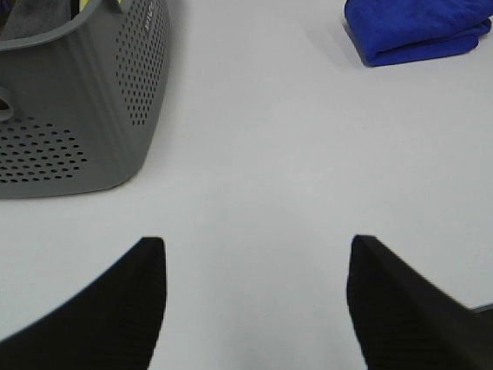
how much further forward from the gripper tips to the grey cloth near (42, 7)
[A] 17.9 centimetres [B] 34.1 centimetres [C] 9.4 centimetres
[B]
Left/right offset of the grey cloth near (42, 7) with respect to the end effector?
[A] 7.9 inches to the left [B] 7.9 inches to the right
[A]
